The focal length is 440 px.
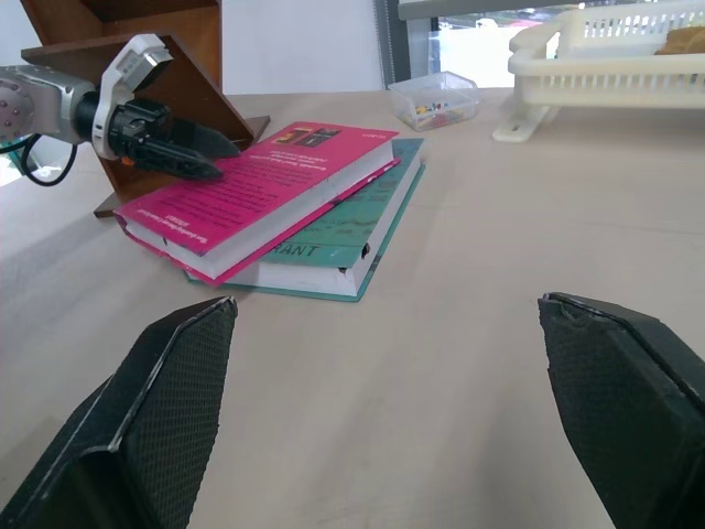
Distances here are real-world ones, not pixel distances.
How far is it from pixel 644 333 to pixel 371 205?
31.5 centimetres

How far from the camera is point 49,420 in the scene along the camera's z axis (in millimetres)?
283

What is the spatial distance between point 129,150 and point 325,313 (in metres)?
0.230

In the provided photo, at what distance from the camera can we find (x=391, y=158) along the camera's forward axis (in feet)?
1.419

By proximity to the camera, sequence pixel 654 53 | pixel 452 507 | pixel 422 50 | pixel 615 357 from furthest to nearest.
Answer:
pixel 422 50, pixel 654 53, pixel 452 507, pixel 615 357

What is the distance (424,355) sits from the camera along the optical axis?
0.272 m

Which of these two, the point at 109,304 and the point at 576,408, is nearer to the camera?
the point at 576,408

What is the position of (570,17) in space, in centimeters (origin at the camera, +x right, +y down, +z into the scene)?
(29.2, -33.3, 56.7)

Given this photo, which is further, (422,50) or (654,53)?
(422,50)

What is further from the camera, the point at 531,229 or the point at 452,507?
the point at 531,229

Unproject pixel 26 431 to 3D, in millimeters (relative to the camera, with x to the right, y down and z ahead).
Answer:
(-208, 104, 278)

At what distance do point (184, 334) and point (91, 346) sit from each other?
1.027 ft

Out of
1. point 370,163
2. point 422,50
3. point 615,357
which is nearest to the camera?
point 615,357

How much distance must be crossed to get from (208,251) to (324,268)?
8.3 cm

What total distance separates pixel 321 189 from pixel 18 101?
0.263 meters

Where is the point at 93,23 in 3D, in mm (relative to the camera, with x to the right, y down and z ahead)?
(-335, -322, 559)

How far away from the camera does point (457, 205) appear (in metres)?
0.414

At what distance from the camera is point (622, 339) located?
0.237ft

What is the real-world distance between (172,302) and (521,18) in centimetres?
84.4

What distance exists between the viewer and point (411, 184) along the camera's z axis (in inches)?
18.04

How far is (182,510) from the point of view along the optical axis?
0.069 metres

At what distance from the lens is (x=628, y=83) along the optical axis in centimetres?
39.1

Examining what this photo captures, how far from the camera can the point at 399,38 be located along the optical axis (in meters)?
0.877
